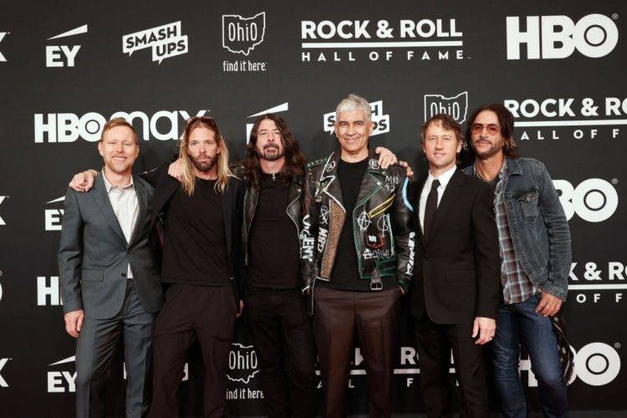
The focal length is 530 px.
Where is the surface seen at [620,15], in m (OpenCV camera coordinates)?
(1.91, -1.20, 3.30)

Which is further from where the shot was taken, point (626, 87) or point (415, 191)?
point (626, 87)

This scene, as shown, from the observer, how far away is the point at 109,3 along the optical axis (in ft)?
10.7

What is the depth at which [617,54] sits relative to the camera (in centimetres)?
329

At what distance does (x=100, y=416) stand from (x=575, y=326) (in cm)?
281

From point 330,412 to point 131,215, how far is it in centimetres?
142

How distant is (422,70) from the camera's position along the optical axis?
10.8 ft

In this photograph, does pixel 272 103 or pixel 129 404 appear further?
pixel 272 103

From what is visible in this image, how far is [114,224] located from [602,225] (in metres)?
2.86

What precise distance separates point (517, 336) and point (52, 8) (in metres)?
3.32

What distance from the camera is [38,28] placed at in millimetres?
3266

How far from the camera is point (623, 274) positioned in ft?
10.8

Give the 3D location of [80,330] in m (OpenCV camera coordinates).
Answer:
(-1.18, 0.62, 2.70)

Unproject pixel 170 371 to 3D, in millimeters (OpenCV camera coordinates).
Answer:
(-713, 809, 2646)

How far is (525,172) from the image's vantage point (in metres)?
2.76

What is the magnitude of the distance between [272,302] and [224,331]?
0.29 metres

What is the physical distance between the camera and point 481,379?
8.20ft

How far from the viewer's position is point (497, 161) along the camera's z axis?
2.82 meters

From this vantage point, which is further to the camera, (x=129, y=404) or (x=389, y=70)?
(x=389, y=70)

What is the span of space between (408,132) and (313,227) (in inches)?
38.6

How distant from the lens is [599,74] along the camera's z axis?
330 cm
